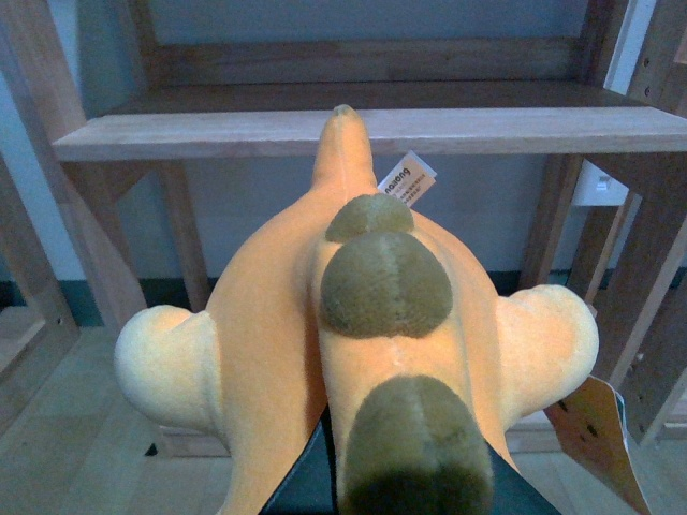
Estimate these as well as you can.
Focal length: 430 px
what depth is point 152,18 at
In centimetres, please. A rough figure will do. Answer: 59cm
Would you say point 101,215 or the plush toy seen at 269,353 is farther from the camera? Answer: point 101,215
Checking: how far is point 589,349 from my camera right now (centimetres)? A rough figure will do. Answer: 16cm
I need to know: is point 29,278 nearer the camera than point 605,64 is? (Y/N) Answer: N
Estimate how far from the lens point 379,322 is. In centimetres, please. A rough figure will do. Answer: 7cm
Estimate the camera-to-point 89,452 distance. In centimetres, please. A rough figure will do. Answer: 68cm
